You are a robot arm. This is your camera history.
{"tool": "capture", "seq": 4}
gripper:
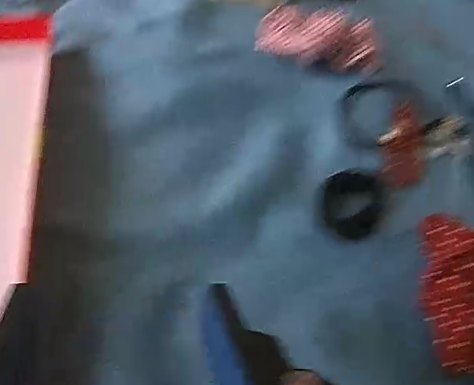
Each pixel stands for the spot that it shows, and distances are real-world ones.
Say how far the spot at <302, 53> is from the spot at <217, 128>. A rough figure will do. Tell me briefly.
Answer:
The distance is about 89mm.
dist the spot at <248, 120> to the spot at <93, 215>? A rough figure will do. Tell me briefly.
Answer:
That's roughly 118mm.
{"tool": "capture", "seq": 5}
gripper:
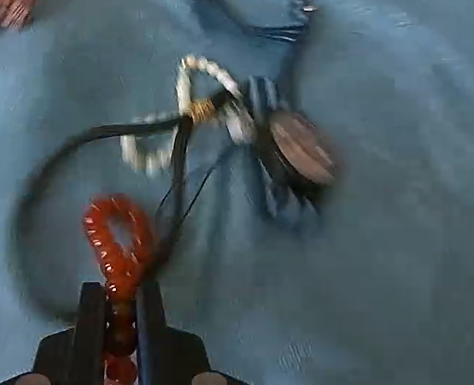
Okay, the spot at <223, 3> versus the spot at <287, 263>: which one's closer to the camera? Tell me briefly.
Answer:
The spot at <287, 263> is nearer.
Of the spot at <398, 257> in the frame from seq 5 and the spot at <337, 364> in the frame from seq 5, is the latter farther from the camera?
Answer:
nope
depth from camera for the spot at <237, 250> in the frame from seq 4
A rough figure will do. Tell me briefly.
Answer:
220mm from the camera.
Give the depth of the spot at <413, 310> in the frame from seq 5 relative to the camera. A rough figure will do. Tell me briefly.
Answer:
About 176mm from the camera.
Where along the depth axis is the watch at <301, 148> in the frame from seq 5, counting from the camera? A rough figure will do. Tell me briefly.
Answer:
Depth: 187mm.
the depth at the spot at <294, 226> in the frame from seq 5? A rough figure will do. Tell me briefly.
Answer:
Maybe 178mm.
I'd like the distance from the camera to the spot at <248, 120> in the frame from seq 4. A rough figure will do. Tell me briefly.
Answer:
Roughly 282mm from the viewpoint.
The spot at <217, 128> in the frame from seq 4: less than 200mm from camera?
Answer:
nope
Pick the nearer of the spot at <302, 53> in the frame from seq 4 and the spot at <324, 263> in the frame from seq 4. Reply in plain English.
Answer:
The spot at <324, 263> in the frame from seq 4, by the look of it.
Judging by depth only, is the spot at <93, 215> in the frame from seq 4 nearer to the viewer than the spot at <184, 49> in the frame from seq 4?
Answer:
yep
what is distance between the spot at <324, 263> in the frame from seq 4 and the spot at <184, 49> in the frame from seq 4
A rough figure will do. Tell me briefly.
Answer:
That's roughly 184mm.
